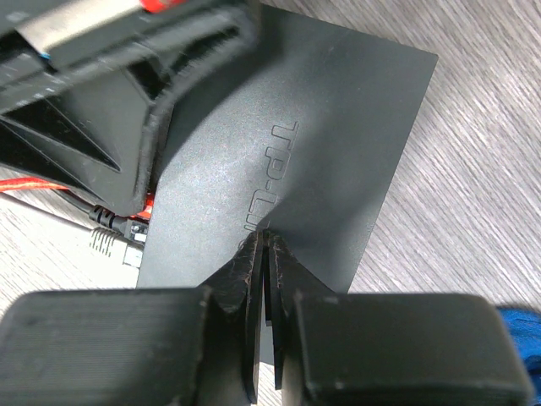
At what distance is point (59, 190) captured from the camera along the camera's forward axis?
18.1cm

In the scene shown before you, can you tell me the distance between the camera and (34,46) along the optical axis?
7.1 cm

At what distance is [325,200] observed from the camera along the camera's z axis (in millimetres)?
148

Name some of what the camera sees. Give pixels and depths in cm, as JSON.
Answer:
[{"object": "grey plug", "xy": [108, 241], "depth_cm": 17.4}]

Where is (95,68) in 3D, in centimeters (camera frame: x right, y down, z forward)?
(-4.2, -3.2, 7.8)

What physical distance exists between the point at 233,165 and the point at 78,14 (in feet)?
0.287

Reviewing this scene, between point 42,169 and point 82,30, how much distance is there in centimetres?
7.8

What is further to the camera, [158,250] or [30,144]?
[158,250]

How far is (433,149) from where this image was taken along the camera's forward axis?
163 mm

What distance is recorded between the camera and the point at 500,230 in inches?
6.65

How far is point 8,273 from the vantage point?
20.3 cm

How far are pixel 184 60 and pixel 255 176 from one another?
67mm

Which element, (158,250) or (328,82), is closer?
(328,82)

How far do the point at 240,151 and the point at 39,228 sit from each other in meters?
0.138

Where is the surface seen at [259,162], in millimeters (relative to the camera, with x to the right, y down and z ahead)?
(-6, -18, 147)

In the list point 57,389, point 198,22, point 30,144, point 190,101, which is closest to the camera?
point 57,389

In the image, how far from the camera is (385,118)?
13.9 centimetres

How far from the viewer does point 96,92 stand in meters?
0.098
